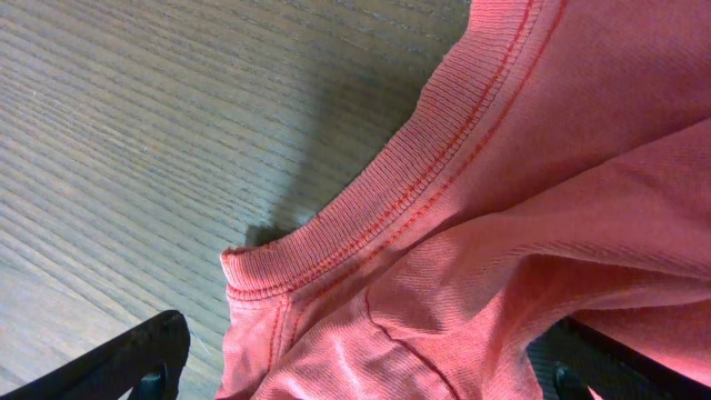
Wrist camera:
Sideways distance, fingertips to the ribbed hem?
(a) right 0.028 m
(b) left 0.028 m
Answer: b
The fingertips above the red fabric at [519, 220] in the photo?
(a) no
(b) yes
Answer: a
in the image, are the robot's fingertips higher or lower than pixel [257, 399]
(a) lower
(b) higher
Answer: b
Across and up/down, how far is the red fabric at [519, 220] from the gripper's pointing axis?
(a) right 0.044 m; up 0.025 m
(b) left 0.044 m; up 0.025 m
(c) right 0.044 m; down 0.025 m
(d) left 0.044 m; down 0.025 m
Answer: a
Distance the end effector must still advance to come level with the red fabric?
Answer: 0.014 m
